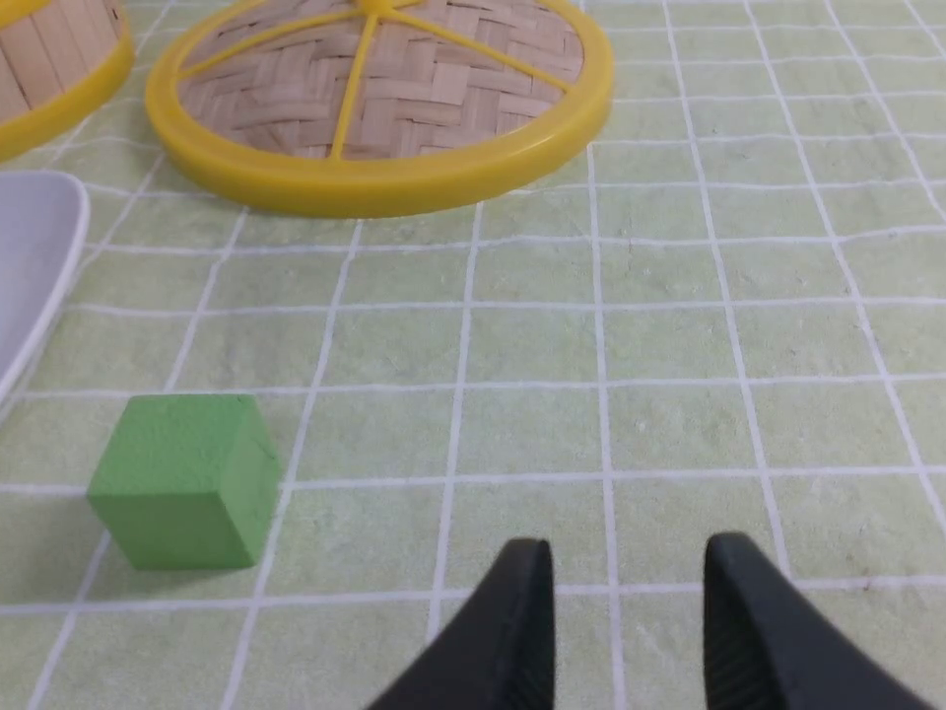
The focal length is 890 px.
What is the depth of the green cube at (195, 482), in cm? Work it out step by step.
Actual size: about 4.8 cm
Endpoints: (91, 482), (277, 482)
Apparent size = 277 - 91 = 186 px
Distance from the camera = focal length * actual size / apparent size = 890 * 4.8 / 186 = 23.0 cm
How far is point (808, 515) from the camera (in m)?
0.26
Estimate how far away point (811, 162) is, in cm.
40.1
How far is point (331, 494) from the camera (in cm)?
26.6
